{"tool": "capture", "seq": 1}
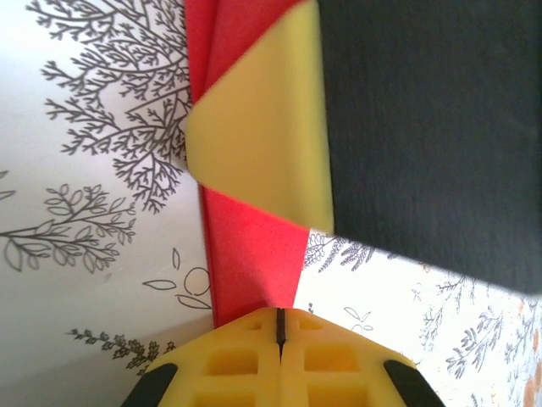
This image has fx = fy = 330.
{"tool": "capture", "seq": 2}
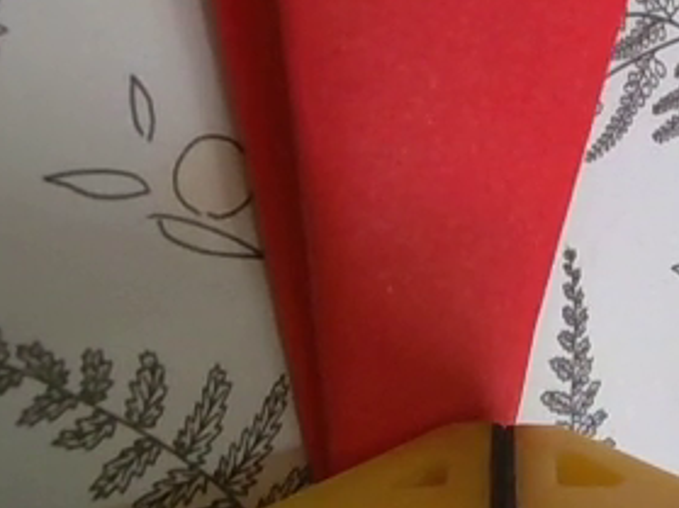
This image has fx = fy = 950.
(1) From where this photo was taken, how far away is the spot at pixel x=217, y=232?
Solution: ~8.3 cm.
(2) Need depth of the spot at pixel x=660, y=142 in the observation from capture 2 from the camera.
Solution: ~11.3 cm.
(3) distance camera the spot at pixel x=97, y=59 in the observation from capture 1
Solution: ~6.8 cm.
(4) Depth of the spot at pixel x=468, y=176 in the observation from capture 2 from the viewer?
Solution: ~8.6 cm.
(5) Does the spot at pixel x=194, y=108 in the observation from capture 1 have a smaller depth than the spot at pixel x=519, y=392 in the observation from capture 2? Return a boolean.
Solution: True
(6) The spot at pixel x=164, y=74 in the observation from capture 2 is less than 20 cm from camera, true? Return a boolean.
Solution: True
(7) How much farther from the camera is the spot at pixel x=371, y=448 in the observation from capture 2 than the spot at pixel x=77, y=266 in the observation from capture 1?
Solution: 2.5 cm.
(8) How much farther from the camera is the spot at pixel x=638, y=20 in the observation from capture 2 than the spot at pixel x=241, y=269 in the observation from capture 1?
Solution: 2.1 cm.
